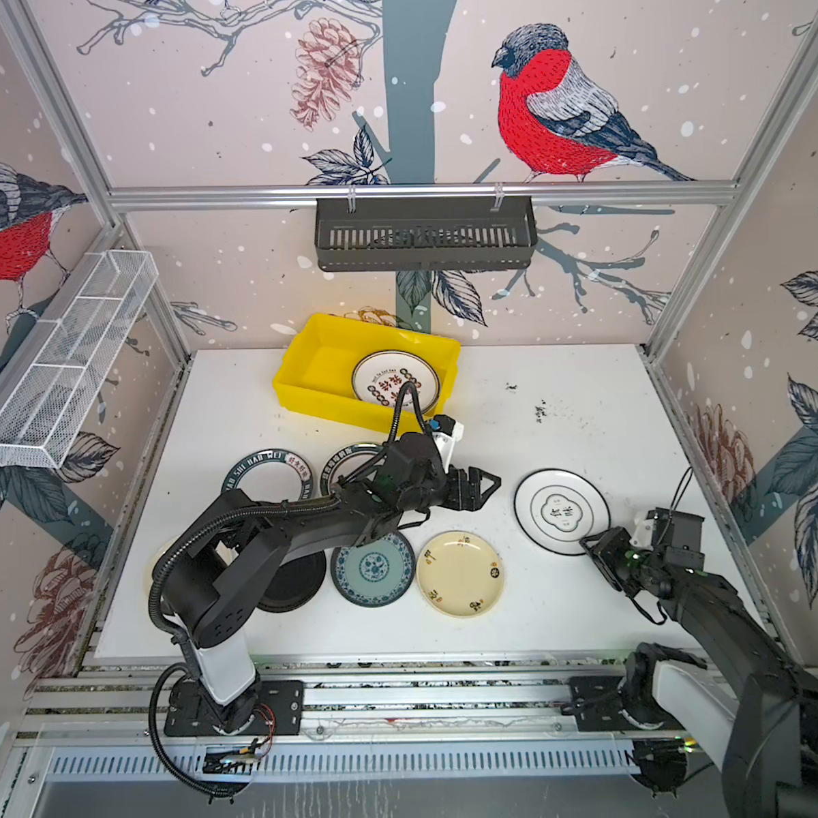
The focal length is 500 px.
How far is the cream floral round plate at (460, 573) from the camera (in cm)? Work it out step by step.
Edge pixels: (428, 604), (491, 542)
Physical size: about 15.8 cm
Size in pixels = sqrt((491 - 428)^2 + (604 - 542)^2) = 88 px
Depth = focal length * physical size / size in pixels = 500 * 15.8 / 88 = 89.8 cm
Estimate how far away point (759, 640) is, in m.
0.506
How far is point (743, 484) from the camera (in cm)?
96.9
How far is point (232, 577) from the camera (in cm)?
46.9
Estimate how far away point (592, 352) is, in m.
1.244
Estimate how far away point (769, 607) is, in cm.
89.3
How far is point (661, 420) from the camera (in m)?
1.115
